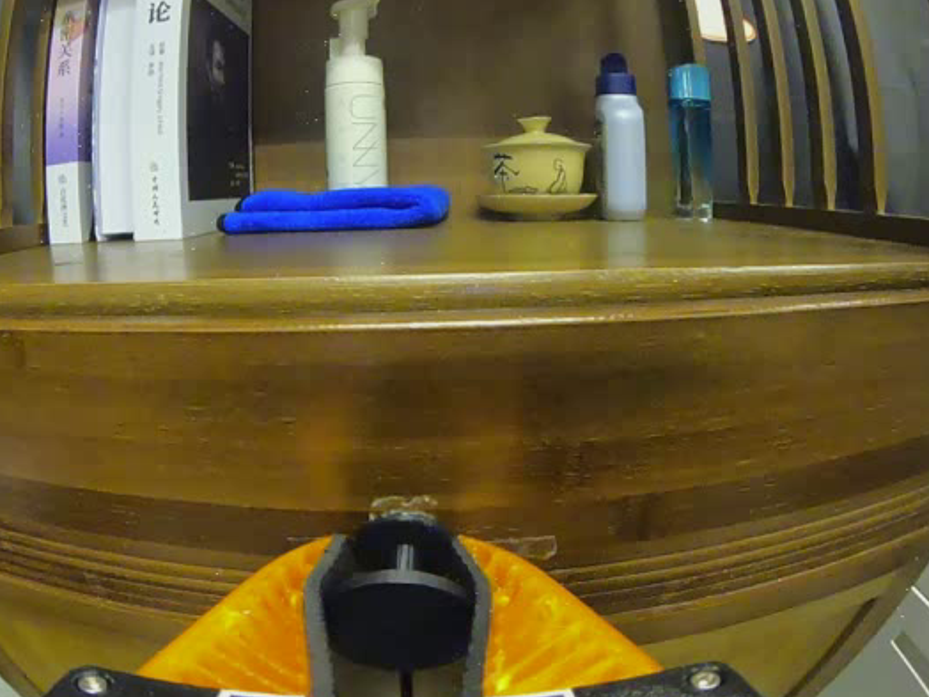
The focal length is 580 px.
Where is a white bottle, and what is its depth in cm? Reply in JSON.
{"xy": [353, 70], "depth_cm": 38.3}
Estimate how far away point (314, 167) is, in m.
0.50
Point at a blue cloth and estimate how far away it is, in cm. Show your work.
Location: (360, 206)
Edges: (225, 213), (448, 205)
Size in the image = sqrt((448 - 225)**2 + (213 - 205)**2) = 223 px
Real size ~ 14.5 cm
Depth = focal length * real size / size in the image = 580 * 14.5 / 223 = 37.7 cm
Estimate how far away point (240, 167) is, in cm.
45.4
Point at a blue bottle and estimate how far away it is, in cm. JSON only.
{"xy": [692, 82], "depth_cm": 38.1}
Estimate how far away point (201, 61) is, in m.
0.35
